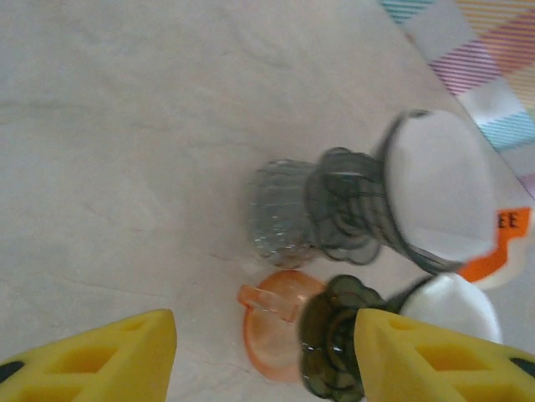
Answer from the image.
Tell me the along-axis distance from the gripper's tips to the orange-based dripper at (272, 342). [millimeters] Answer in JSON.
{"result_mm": 160}
